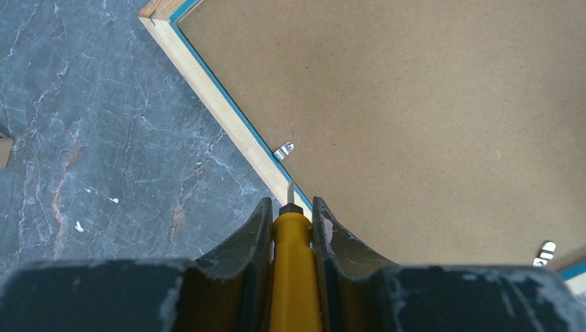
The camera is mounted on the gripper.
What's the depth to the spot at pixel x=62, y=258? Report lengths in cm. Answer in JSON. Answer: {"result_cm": 27.6}
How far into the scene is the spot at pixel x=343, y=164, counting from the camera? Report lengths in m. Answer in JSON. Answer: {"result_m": 0.217}
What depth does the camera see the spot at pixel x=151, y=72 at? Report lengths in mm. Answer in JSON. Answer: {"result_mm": 223}
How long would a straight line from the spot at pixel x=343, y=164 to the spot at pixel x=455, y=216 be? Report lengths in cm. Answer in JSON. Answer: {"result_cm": 9.0}
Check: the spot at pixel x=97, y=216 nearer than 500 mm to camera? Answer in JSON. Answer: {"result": true}
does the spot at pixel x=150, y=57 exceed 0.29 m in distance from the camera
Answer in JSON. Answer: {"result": false}
